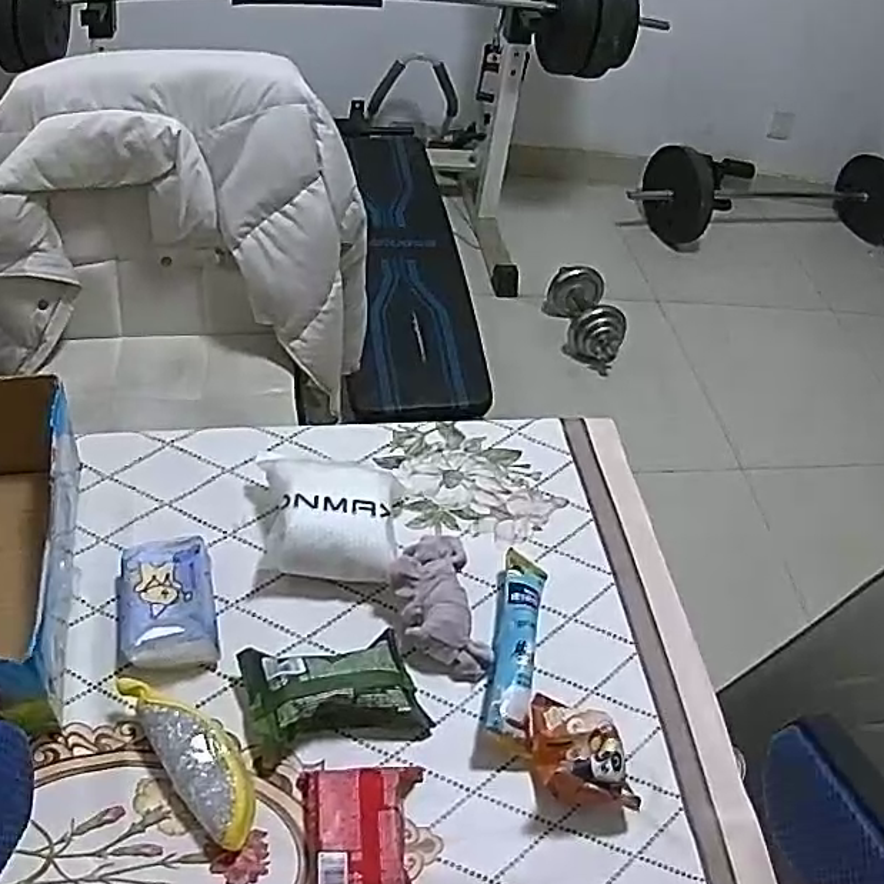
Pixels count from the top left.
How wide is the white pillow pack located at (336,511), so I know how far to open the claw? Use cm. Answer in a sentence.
Edge to edge, the white pillow pack located at (336,511) spans 9.3 cm.
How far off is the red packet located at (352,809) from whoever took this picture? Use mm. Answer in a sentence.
The red packet located at (352,809) sits 527 mm from the camera.
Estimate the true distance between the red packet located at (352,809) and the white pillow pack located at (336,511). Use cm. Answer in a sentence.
The red packet located at (352,809) and the white pillow pack located at (336,511) sit about 22.1 cm from each other.
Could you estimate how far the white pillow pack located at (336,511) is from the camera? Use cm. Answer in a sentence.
From the viewpoint of this photo, the white pillow pack located at (336,511) is 65.0 cm away.
